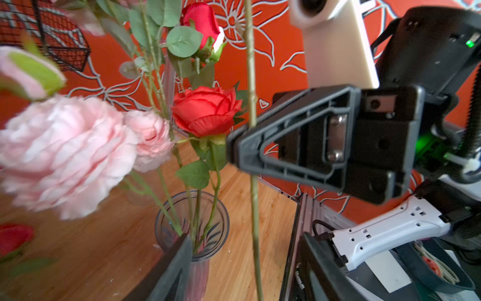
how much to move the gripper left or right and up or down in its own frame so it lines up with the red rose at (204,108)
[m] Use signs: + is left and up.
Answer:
0.040, 0.040
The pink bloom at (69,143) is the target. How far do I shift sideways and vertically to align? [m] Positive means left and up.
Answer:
0.097, 0.046
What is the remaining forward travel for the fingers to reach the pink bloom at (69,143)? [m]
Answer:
0.024
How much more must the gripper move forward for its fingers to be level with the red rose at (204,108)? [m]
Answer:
0.116
